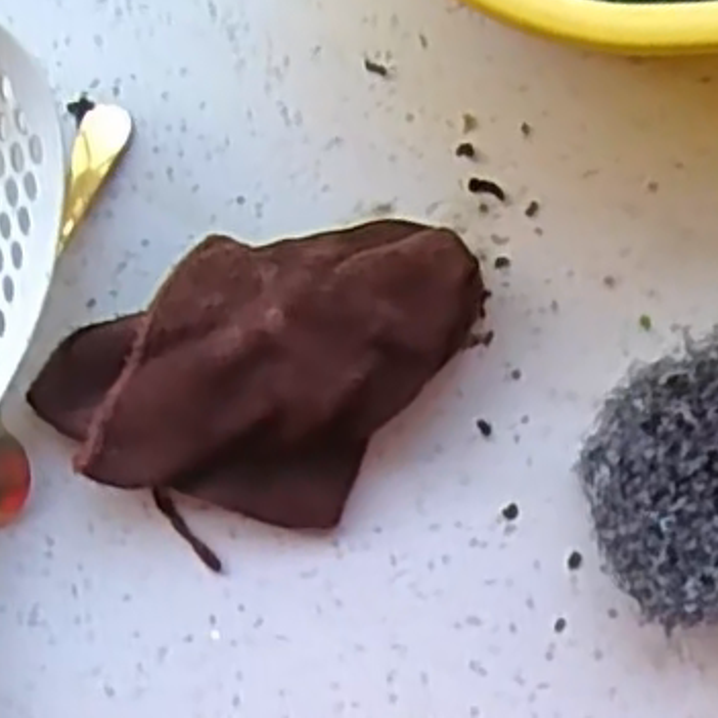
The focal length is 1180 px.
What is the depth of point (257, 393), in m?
0.374
